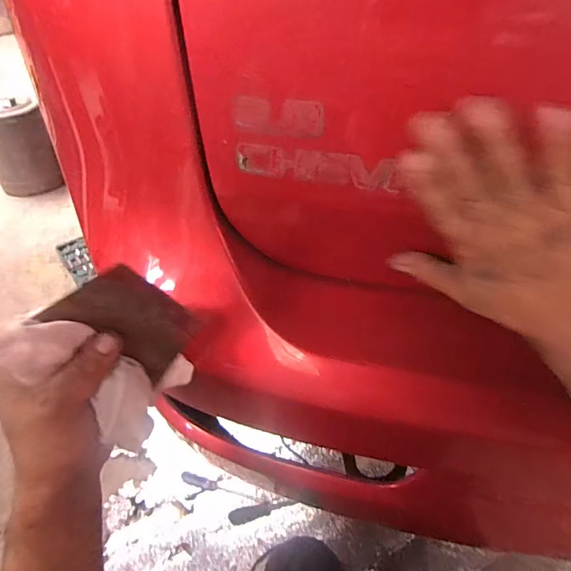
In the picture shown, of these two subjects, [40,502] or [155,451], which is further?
[155,451]

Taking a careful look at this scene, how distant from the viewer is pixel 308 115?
0.878 ft

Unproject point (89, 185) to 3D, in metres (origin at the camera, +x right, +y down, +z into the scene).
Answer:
(-0.203, -0.104, 0.434)

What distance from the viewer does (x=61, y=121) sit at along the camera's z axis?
0.378 meters

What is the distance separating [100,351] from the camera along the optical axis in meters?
0.281

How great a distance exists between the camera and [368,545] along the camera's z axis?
90.8 cm

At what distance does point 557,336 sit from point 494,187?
0.348 ft

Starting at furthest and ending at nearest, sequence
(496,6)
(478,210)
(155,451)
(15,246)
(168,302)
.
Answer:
(15,246), (155,451), (496,6), (168,302), (478,210)

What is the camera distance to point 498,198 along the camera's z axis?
0.261m

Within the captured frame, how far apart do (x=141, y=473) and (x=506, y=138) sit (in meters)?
1.057

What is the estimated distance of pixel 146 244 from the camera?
530 millimetres

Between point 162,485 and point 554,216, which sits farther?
point 162,485

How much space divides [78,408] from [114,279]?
8.9 cm

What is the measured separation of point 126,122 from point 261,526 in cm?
86.0

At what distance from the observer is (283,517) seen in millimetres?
943

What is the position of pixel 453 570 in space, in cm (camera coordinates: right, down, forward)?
(35.2, 59.4, 87.7)

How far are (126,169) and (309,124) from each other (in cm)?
27.2

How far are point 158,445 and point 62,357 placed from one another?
88.2cm

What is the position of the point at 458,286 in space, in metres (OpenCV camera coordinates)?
(0.127, 0.001, 0.307)

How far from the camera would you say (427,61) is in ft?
2.506

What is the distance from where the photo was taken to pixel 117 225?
478 mm

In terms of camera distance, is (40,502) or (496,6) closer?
(40,502)

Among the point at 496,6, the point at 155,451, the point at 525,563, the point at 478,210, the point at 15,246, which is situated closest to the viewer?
the point at 478,210
